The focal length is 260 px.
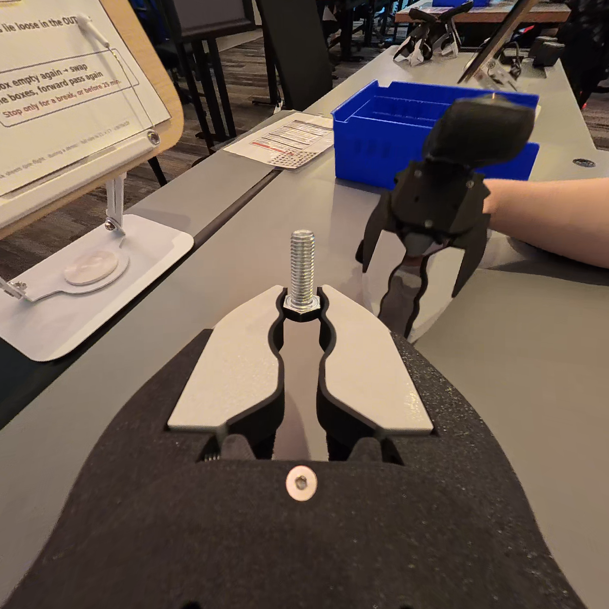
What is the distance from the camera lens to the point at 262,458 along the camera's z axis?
205 millimetres

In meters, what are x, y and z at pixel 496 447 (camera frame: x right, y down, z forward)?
(0.045, 0.034, 0.060)

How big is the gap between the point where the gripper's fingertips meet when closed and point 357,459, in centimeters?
9.8

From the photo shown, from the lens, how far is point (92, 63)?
0.224m

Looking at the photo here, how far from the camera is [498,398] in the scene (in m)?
0.229

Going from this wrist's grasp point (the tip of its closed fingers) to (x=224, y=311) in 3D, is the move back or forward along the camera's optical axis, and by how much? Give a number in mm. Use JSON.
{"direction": "forward", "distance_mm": 151}

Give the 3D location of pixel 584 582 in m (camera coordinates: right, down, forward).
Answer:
(0.175, 0.174, 0.160)

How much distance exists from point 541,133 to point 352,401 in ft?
3.087

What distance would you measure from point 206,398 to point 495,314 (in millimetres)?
322

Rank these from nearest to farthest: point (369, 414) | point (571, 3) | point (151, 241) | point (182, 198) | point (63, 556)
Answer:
point (63, 556) → point (369, 414) → point (151, 241) → point (182, 198) → point (571, 3)

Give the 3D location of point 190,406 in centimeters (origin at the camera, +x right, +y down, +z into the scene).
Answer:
(-3.0, 2.7, 6.7)

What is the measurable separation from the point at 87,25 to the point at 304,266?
1.003 feet

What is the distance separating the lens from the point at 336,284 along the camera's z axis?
12.49 inches

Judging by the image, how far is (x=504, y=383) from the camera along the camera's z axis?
0.237 meters

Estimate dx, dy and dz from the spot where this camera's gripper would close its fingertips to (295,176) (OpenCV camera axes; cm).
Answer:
(-1.6, -23.5, 34.0)

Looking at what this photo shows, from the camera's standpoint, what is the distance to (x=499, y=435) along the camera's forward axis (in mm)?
211

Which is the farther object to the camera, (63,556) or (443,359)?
(443,359)

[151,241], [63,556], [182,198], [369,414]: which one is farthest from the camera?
[182,198]

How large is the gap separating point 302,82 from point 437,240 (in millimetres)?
1200

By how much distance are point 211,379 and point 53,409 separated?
10.45 inches

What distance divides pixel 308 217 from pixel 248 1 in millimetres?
745

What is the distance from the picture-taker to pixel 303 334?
10.80 inches

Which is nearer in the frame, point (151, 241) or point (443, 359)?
point (443, 359)

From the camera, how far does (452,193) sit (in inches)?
8.20

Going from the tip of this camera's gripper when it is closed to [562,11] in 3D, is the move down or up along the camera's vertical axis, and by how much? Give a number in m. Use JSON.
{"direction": "up", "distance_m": 1.267}

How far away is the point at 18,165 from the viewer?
191 mm

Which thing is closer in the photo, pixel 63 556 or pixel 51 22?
pixel 63 556
